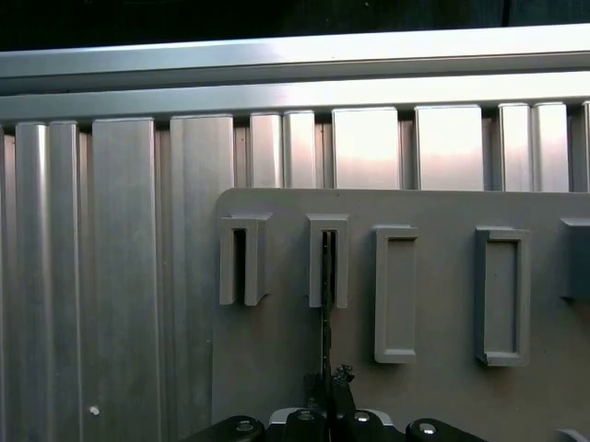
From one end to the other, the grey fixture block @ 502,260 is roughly 5.9cm.
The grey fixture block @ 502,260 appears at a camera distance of 15.7cm.
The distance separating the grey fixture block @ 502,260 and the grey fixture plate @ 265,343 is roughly 11.2cm.
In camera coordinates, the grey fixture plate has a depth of 17.1cm.
